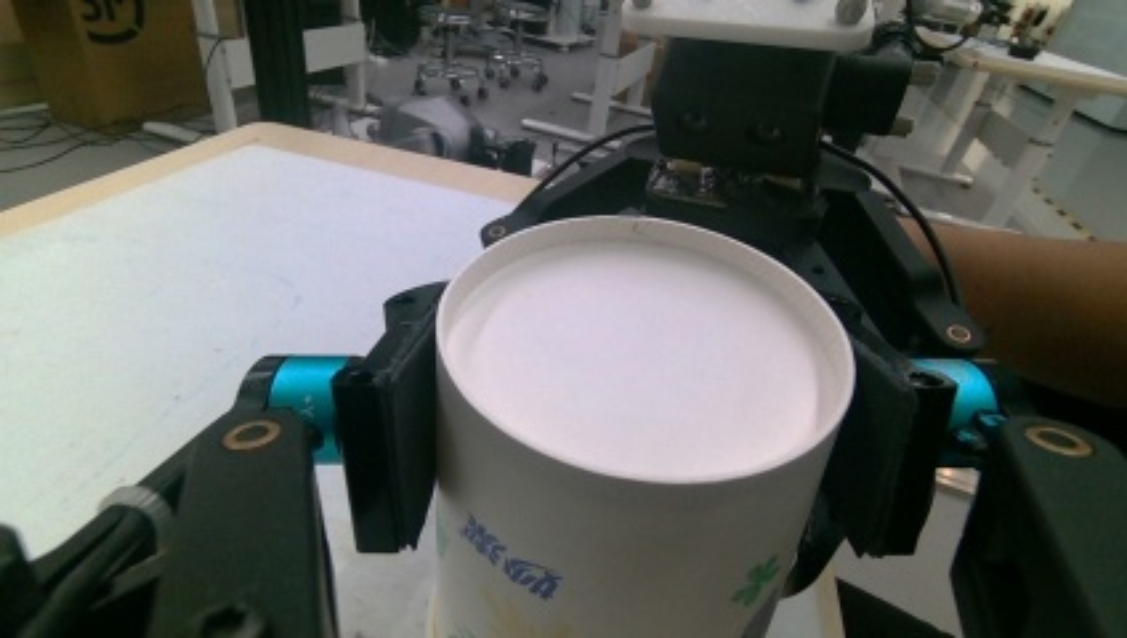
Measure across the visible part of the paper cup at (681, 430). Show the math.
Actual size ~ 5.1 cm
Opposite edges: (440, 426), (833, 433)
Size in the image = sqrt((833 - 440)**2 + (433 - 426)**2) = 393 px
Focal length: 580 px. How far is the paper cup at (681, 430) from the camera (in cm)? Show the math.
Depth = focal length * actual size / size in the image = 580 * 5.1 / 393 = 7.5 cm
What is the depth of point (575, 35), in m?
4.942
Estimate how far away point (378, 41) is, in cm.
373.6
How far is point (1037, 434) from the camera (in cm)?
6.5
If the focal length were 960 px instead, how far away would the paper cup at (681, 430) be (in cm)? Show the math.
Depth = focal length * actual size / size in the image = 960 * 5.1 / 393 = 12.5 cm
